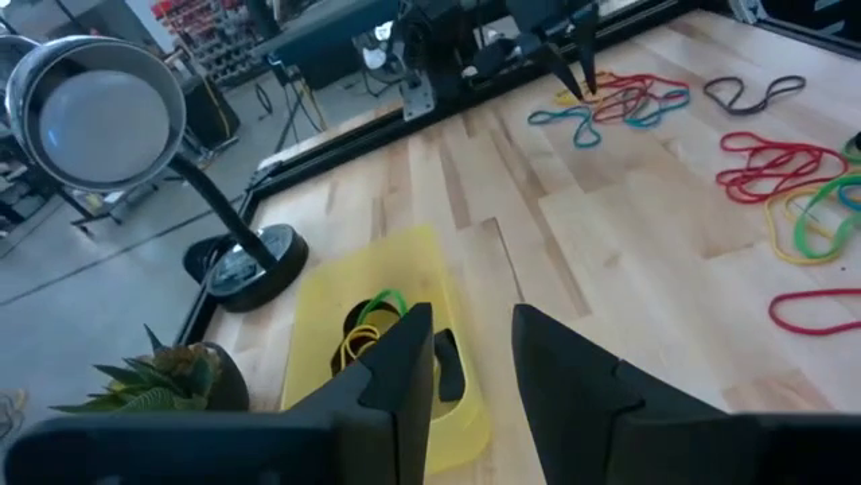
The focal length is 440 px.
Tell me the name of whichever is closer to the gripper's fingertips, the small potted plant at (186,377) or the black desk lamp at (94,93). the small potted plant
Tell me whether the yellow bin at (398,263) needs to go down or up in the image to reach the black desk lamp at (94,93). up
Relative to the yellow bin at (398,263), is the small potted plant at (186,377) on the left or the right in the image? left
